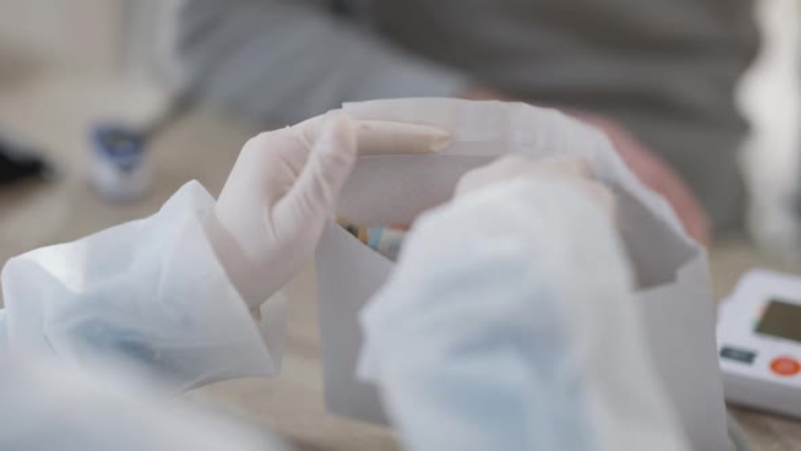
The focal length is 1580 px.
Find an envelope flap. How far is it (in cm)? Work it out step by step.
Location: (489, 143)
Endpoints: (345, 107), (695, 246)
Size in pixels = √((695 − 345)² + (246 − 107)²) = 377 px
Actual size ≈ 19.5 cm
Distance from the camera = focal length × actual size / size in pixels = 1580 × 19.5 / 377 = 81.7 cm
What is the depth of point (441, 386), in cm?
68.2
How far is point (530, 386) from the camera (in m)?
0.673
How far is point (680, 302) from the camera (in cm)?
79.6
